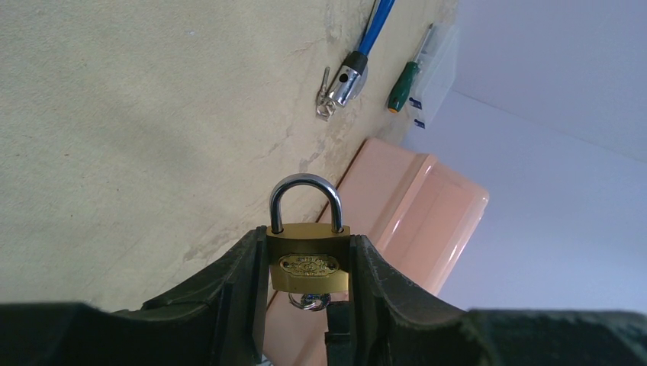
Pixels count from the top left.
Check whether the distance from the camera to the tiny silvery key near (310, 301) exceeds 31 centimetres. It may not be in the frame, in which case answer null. no
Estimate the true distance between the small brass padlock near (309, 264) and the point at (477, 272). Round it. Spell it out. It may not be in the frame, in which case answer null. sixty-seven centimetres
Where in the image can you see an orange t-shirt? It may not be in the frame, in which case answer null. null
